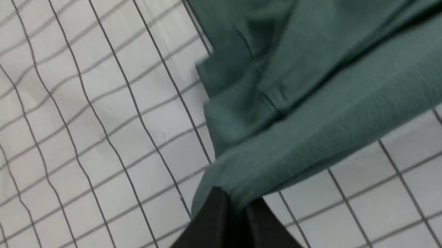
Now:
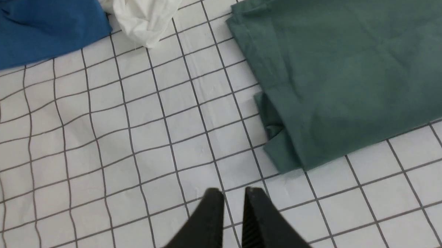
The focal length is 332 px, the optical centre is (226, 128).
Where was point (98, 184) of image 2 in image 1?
[65, 144]
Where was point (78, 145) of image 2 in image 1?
[35, 105]
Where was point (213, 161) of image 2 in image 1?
[177, 95]
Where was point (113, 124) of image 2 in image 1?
[62, 73]
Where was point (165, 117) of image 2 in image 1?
[114, 52]
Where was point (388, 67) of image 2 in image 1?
out of view
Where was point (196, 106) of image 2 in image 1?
[145, 31]
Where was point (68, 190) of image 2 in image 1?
[40, 156]
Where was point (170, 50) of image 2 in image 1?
out of view
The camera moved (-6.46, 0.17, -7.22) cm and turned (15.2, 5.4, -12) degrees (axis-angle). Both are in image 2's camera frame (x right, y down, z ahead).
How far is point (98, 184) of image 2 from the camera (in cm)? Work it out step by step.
Match in image 1: (65, 144)
Lens distortion: small
With the camera's turn undone = (65, 144) rotated by (-15.2, -5.4, 12) degrees = (8, 197)
Parallax in x = 8 - 98 = -90 px
Pixels from centre = 8 - 226 = -218 px
Depth = (focal length × move right - pixels from centre × move ahead) / parallax = (332 × (-6.46) - (-218) × (-7.22)) / (-90) = (-2144.72 - 1573.96) / (-90) = -3718.68 / (-90) = 41.3 cm
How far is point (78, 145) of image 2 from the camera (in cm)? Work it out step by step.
Match in image 1: (35, 105)
Lens distortion: small
With the camera's turn undone = (35, 105) rotated by (-15.2, -5.4, 12) degrees = (-9, 149)
Parallax in x = -9 - 78 = -87 px
Pixels from centre = -9 - 226 = -235 px
Depth = (focal length × move right - pixels from centre × move ahead) / parallax = (332 × (-6.46) - (-235) × (-7.22)) / (-87) = (-2144.72 - 1696.7) / (-87) = -3841.42 / (-87) = 44.2 cm
